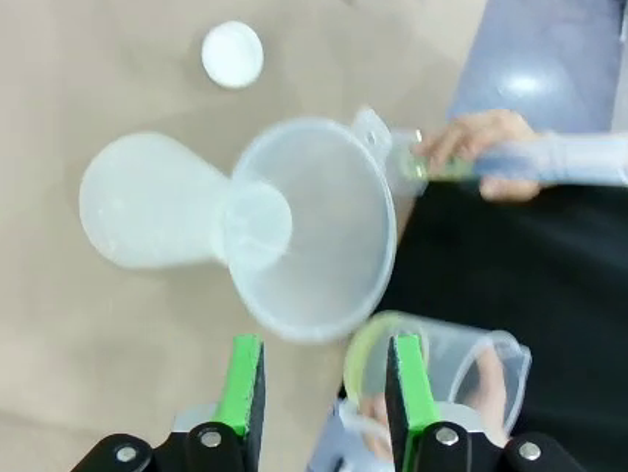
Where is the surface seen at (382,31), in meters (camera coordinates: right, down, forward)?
(0.074, -0.220, 0.545)

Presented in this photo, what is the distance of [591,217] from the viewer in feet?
1.60

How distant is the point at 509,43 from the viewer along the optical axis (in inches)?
85.36

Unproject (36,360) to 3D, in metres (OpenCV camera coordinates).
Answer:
(-0.210, 0.094, 0.361)

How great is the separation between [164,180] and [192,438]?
331mm

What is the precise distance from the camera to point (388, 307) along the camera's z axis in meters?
0.60

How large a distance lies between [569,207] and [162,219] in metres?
0.39

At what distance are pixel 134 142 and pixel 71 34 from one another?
97 mm

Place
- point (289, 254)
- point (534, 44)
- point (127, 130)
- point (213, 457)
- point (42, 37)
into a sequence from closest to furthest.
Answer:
point (213, 457), point (289, 254), point (42, 37), point (127, 130), point (534, 44)

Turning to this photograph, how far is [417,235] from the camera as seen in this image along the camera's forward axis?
0.61 m

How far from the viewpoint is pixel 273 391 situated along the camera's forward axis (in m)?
0.52

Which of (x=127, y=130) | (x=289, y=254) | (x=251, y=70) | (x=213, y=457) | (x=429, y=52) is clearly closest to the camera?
(x=213, y=457)

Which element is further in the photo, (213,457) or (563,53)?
(563,53)

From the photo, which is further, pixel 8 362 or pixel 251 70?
pixel 251 70

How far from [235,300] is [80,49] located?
25.1 cm

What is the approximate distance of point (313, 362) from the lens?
0.55m

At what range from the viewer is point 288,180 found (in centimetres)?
28.0

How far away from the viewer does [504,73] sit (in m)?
2.16

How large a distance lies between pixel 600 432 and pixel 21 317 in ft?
1.58

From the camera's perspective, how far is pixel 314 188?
0.918 ft

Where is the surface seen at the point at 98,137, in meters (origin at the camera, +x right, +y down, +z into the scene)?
(-0.161, -0.073, 0.373)

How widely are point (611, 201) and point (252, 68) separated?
14.52 inches

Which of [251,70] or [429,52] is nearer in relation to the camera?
[251,70]
